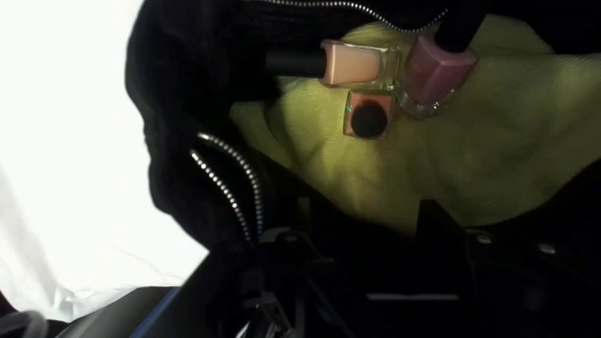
Next: the tilted pink nail polish @ (437, 70) or the orange nail polish @ (350, 117), which is closer to the camera?
The tilted pink nail polish.

Check whether the point at (383, 142) lies at a greater depth than the point at (230, 67). (yes/no)
Yes.

How far does the camera sit from the peach nail polish @ (354, 64)? (Unit: cm) Round it. Say it as you would aloud.
Twenty centimetres.

